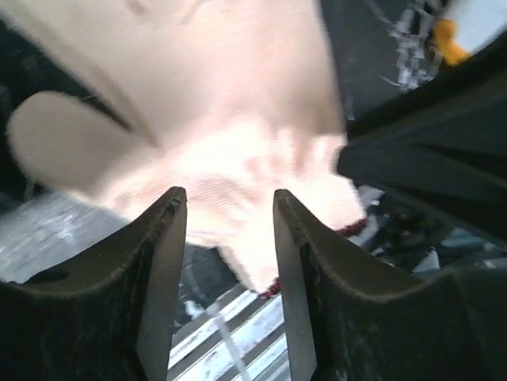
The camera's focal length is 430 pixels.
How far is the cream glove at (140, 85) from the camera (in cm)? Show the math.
Actual span ~ 14.2 cm
Endpoints: (16, 112), (327, 47)
Span in pixels = sqrt((327 - 16)**2 + (112 - 47)**2) = 318 px
Distance from the camera = focal length * actual span / span in pixels = 430 * 14.2 / 318 = 19.2 cm
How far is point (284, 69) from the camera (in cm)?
20.9
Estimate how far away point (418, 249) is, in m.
0.330
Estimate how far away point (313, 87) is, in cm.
21.4
